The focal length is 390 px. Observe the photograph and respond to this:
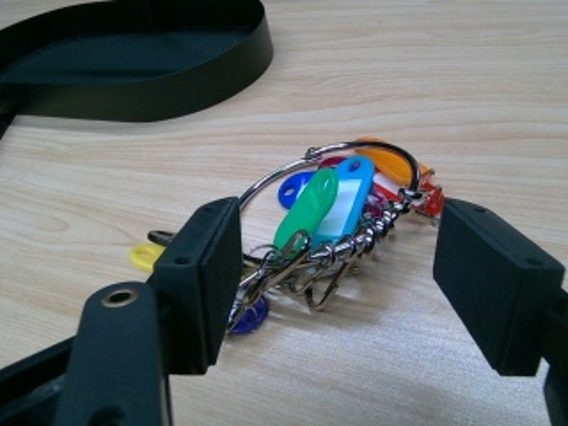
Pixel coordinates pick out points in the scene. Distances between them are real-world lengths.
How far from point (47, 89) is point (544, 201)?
1.035ft

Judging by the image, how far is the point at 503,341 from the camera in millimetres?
74

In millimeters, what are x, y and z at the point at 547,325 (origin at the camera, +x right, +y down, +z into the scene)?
(50, 21, 69)

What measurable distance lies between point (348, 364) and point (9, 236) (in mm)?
193

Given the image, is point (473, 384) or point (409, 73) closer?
point (473, 384)

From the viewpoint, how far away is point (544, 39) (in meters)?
0.25

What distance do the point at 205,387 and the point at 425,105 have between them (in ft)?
0.61

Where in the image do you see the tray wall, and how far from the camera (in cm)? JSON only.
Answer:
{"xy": [153, 87], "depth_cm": 25.1}

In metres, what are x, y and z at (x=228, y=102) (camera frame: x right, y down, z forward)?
(-0.038, -0.076, 0.268)

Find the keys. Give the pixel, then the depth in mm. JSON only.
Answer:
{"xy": [332, 213], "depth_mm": 154}

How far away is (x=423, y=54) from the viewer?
0.863 feet

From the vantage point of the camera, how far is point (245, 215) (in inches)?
7.46

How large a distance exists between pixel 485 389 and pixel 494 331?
51 millimetres

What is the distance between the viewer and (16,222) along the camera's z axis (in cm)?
22.3

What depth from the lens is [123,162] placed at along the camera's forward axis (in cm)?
24.3

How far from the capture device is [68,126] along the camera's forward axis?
0.942ft

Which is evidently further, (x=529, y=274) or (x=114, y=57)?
(x=114, y=57)

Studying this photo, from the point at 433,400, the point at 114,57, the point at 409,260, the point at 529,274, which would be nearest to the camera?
the point at 529,274

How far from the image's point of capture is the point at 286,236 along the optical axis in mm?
150
